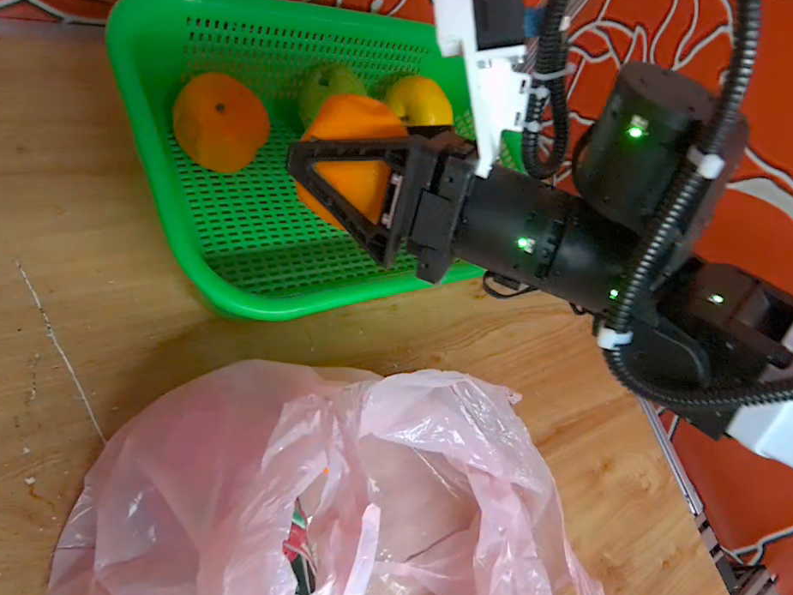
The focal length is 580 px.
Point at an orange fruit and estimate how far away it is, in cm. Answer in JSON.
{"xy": [224, 126], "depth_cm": 47.7}
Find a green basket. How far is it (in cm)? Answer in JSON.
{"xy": [275, 265], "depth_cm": 50.8}
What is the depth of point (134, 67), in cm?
40.3
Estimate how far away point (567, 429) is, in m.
0.637
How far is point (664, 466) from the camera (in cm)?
69.9
